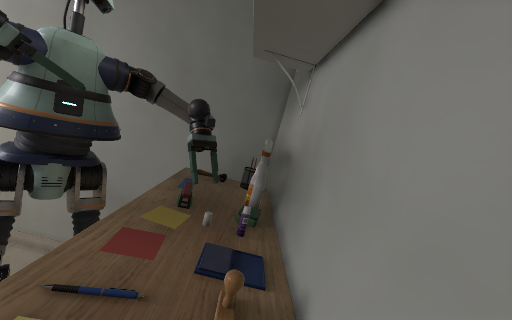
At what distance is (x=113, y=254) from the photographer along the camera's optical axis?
43.9 centimetres

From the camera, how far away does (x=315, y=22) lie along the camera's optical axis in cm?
55.1

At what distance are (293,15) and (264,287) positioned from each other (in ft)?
1.979

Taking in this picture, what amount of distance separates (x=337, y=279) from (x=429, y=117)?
0.231 metres

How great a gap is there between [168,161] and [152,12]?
34.80 inches

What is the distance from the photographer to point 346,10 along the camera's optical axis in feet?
1.543

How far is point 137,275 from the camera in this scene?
405 mm

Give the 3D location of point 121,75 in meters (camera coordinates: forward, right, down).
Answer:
(0.846, -0.491, -0.309)

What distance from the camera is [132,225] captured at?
552 mm

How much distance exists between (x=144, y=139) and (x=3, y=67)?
91.8 centimetres

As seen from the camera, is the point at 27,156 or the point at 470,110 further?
the point at 27,156

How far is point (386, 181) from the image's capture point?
26.9 cm

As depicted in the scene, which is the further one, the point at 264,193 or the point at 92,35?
the point at 92,35

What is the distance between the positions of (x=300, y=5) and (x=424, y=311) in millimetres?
552

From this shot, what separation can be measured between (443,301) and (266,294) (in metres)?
0.341

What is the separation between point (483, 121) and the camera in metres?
0.174

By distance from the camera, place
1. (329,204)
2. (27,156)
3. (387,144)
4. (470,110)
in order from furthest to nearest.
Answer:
(27,156) → (329,204) → (387,144) → (470,110)

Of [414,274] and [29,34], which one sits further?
[29,34]

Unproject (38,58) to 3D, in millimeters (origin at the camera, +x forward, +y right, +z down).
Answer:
(456, -429, -200)

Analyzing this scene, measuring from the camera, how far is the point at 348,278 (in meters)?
0.291

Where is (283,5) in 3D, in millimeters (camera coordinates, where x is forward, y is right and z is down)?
(516, 61, -345)

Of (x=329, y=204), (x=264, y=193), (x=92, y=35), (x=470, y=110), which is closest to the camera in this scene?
(x=470, y=110)

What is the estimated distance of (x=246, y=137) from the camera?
146.9 cm
